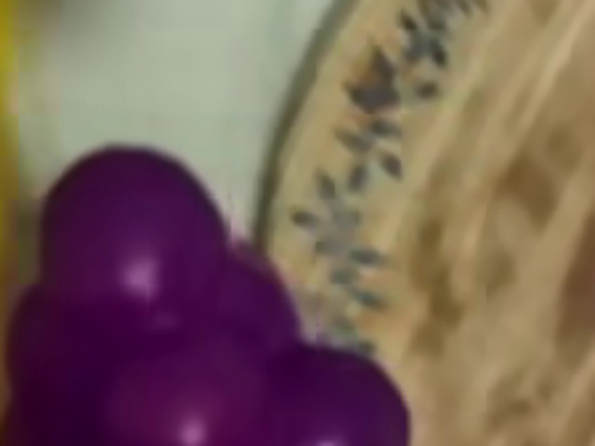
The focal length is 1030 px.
Query: How far away does the point at (591, 221) sit from the point where this was shot?
Options: 55.5 cm | 173.6 cm | 98.1 cm | 31.4 cm
Result: 31.4 cm
Query: Estimate depth: the point at (468, 272).
Options: 31.0 cm | 46.0 cm
Result: 31.0 cm
Query: Kindly provide the distance between the point at (561, 330) and the point at (447, 375).
Options: 4.0 cm | 7.8 cm
Result: 4.0 cm
